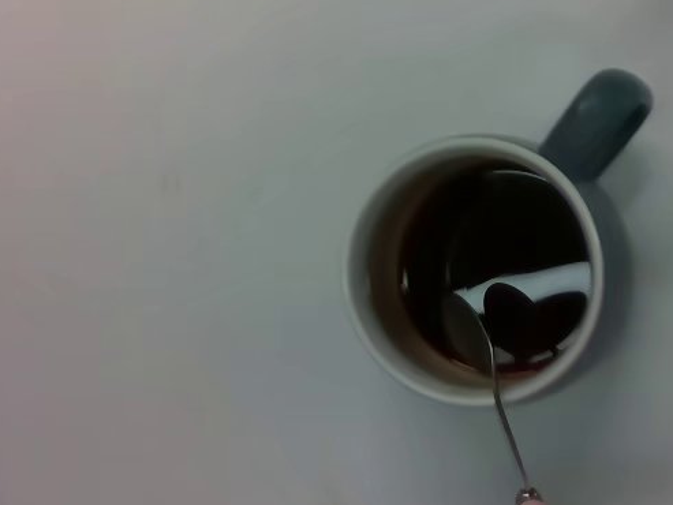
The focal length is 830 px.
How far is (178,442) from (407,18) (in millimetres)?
211

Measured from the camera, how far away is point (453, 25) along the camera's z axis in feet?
1.092

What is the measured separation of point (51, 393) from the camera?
401mm

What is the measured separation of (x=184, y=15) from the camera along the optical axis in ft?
1.227

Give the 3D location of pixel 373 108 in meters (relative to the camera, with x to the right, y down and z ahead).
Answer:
(0.015, -0.060, 0.345)

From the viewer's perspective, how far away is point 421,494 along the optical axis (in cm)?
33.9

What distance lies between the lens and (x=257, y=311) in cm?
36.4

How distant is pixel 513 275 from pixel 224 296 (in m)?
0.129

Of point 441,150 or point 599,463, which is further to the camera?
point 599,463

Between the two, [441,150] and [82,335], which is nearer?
[441,150]

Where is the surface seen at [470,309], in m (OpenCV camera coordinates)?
(0.051, 0.022, 0.317)

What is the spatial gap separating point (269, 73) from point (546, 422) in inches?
7.29

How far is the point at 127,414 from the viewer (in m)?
0.387

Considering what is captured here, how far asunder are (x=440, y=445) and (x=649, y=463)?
7.9 cm

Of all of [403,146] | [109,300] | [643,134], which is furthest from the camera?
[109,300]

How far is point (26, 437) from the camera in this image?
0.406 m

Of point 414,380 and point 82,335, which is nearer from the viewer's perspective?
point 414,380

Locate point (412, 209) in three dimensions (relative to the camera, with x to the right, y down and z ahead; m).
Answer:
(0.027, -0.015, 0.293)

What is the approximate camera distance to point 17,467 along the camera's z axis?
16.06 inches

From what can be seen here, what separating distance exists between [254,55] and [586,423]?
20.5 centimetres

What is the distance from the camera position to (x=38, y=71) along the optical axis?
0.401 m

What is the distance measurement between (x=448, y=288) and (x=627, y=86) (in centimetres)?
10.8

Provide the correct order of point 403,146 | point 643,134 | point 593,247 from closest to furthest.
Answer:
point 593,247
point 643,134
point 403,146
